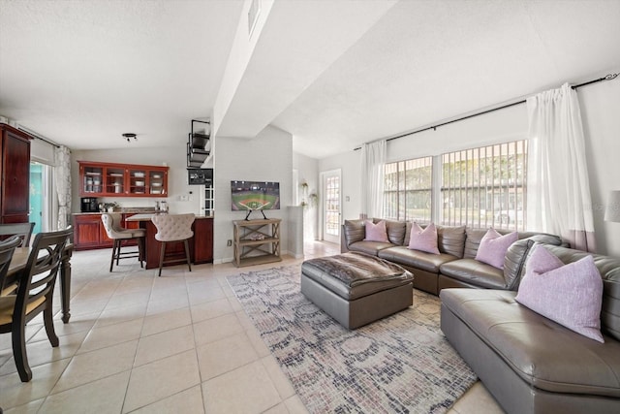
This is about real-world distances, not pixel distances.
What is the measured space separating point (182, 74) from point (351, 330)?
3.55 meters

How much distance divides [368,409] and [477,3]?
9.74 feet

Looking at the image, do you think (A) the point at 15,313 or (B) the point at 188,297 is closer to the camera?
(A) the point at 15,313

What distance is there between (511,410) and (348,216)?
15.2ft

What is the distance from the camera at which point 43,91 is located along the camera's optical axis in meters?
2.76

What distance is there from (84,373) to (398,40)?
3.71m

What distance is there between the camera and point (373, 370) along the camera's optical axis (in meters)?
1.53

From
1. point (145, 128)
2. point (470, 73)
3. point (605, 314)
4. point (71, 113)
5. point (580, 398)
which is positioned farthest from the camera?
point (145, 128)

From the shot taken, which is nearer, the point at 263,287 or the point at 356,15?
the point at 356,15

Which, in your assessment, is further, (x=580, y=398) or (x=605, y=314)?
(x=605, y=314)

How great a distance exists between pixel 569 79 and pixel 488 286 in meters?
2.41

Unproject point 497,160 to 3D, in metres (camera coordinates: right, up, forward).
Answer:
(2.67, 0.66, 3.12)

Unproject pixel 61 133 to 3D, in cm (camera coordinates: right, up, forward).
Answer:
(-474, 140, 418)

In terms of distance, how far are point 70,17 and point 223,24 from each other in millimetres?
1207

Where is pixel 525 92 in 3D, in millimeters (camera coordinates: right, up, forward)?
(2635, 1397, 2678)

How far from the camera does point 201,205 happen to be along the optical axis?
615 centimetres

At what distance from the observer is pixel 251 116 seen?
3.12 m

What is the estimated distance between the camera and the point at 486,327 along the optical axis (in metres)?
1.38

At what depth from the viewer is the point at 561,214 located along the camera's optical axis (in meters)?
2.45

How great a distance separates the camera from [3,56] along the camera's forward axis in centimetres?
213

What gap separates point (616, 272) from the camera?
1.29 metres

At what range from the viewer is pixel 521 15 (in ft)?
5.93

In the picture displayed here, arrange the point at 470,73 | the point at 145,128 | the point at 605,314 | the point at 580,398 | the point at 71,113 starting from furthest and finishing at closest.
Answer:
the point at 145,128
the point at 71,113
the point at 470,73
the point at 605,314
the point at 580,398
